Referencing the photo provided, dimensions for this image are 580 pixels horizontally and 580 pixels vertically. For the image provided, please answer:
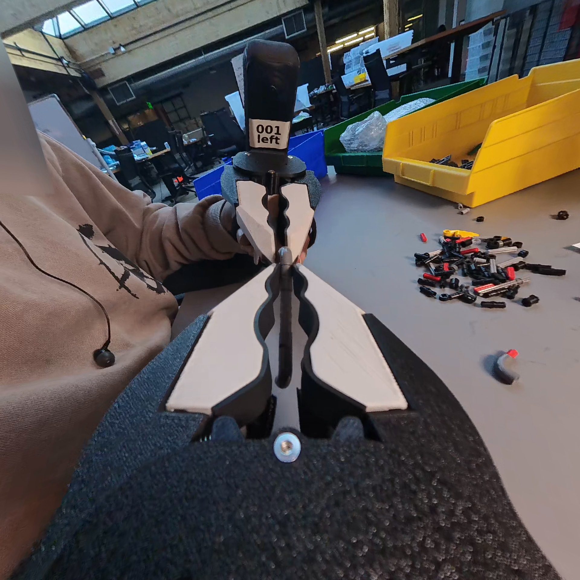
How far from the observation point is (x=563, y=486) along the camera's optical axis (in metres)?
0.12

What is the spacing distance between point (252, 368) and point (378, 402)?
0.120 ft

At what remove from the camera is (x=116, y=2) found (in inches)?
193.55

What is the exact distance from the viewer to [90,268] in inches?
9.36

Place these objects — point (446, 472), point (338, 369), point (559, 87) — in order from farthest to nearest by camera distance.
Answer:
point (559, 87) > point (338, 369) > point (446, 472)

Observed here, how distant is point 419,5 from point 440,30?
2.372 ft

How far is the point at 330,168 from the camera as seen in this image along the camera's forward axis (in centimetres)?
70.6

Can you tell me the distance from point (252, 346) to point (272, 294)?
1.40 inches

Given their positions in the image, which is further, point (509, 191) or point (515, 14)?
point (515, 14)

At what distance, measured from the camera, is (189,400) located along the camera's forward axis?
65mm

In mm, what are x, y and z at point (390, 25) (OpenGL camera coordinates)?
(1679, 4435, -4080)

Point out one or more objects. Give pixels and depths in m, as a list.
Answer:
- red pin (513, 353): 0.165 m

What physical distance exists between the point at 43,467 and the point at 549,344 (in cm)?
33.4

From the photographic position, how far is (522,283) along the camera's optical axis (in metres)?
0.21

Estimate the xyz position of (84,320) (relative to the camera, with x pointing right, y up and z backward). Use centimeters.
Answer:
(-17.4, -2.6, -20.7)

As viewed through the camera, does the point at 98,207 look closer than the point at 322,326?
No

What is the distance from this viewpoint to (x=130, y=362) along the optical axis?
21.9 centimetres

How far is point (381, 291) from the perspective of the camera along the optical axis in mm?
256
